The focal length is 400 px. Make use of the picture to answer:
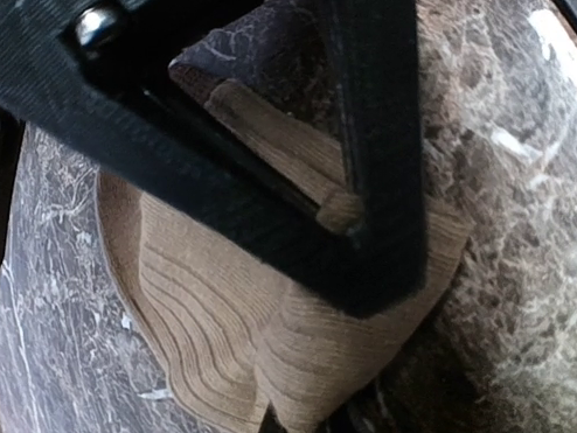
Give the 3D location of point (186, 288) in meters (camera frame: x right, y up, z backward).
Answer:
(-0.032, -0.023, -0.121)

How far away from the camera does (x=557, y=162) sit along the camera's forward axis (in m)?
0.070

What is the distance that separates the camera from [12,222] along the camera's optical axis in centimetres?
24.4

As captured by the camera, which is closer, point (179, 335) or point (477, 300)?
point (477, 300)

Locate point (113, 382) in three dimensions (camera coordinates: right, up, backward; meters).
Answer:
(-0.078, -0.075, -0.159)

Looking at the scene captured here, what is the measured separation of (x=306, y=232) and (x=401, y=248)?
0.017 metres

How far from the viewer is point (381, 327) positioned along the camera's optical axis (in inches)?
3.08

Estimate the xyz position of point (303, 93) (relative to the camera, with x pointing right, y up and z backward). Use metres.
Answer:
(0.004, 0.033, -0.106)

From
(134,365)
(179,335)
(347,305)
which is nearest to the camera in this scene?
(347,305)

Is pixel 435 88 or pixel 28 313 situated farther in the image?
pixel 28 313

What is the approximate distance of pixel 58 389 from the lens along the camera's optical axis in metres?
0.197

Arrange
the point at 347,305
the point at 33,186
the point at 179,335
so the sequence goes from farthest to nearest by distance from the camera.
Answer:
the point at 33,186, the point at 179,335, the point at 347,305

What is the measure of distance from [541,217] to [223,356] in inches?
3.59

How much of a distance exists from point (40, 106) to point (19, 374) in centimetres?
29.7

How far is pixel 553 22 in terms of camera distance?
0.069 m

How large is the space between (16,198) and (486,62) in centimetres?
28.6

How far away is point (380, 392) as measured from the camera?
9.1cm

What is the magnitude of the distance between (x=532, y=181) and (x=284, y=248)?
54mm

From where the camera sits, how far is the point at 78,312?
17.6 centimetres

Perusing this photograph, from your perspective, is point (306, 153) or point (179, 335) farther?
point (179, 335)

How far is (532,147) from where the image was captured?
73 millimetres

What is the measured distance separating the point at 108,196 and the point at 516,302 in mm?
138

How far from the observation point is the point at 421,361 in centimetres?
8.6
